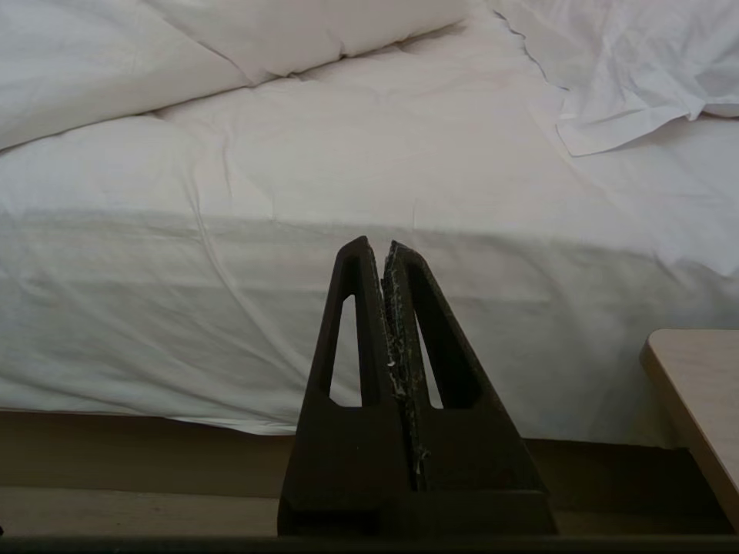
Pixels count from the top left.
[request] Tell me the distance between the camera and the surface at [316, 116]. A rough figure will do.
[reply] Around 20 inches
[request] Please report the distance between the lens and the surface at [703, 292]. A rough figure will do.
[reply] Around 16 inches
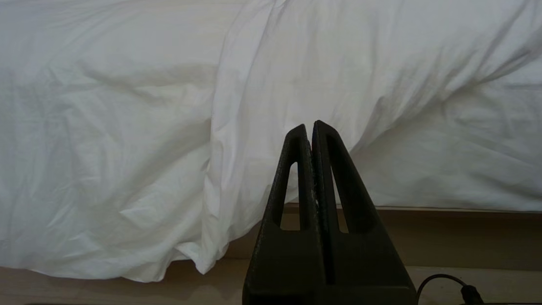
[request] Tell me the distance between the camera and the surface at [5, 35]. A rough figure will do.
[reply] Around 20 inches
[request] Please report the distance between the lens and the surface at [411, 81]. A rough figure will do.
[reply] Around 15 inches
